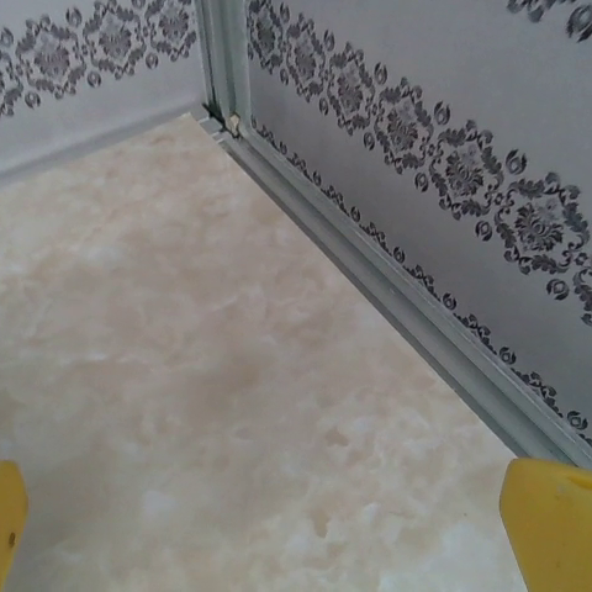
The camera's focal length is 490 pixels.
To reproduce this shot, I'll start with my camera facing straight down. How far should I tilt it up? 37 degrees
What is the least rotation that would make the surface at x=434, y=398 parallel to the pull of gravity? 90 degrees
